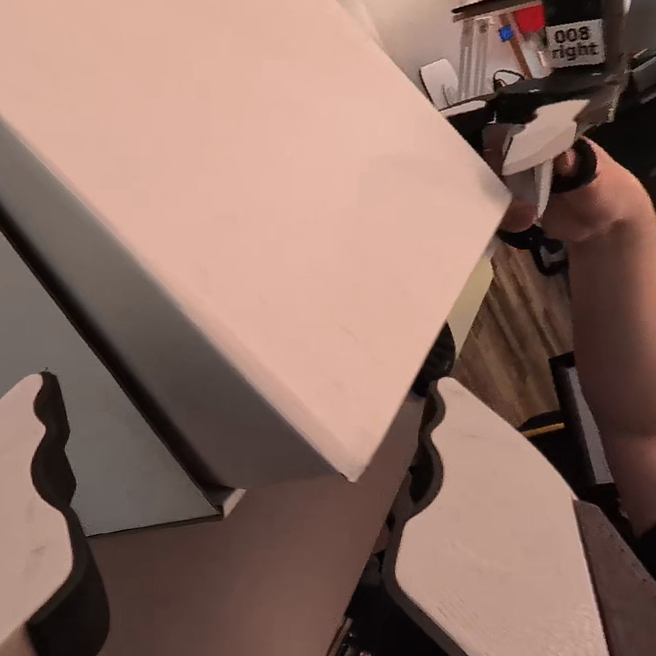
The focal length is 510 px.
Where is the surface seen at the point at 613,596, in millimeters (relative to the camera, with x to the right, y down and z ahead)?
(38, 37, 72)

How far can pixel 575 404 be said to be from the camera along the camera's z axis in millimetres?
917

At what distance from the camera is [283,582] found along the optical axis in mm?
316

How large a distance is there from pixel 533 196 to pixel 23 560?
1.276ft

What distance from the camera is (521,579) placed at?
0.073 metres

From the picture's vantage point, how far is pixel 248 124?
0.685 ft

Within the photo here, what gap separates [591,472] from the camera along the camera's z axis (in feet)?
2.889

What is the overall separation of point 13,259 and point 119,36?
0.292ft

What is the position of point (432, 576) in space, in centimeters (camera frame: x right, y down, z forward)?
(1.4, 3.6, 7.1)

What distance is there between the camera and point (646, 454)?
0.533m

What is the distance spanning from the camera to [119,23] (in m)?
0.191

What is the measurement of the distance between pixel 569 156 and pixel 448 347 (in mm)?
257

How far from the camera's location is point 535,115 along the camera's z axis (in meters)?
0.385

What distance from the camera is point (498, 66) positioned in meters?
1.584

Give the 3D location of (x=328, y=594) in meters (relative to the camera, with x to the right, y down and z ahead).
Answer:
(-0.001, 0.193, 0.346)
